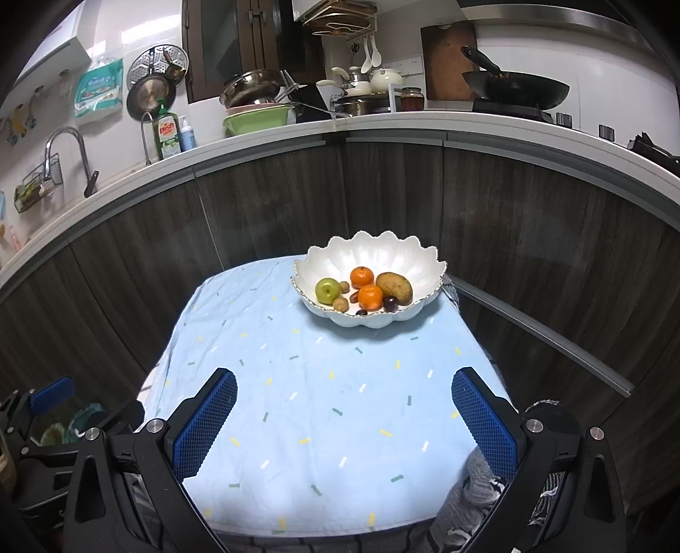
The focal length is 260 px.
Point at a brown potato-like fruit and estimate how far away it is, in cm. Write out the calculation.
Pixel: (394, 287)
Opposite edges: (376, 278), (413, 296)
Apparent size = sqrt((413 - 376)**2 + (296 - 278)**2) = 41 px
True size ~ 7.3 cm
Distance = focal length * true size / apparent size = 260 * 7.3 / 41 = 46.3 cm
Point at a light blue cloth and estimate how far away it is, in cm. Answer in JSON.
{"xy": [322, 382], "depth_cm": 35.9}
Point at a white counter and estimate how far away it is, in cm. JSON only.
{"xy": [383, 128], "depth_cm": 56.6}
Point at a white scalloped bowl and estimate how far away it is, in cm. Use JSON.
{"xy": [395, 255], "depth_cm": 56.4}
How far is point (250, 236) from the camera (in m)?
0.709
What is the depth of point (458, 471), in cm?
22.1
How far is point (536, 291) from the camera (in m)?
0.425
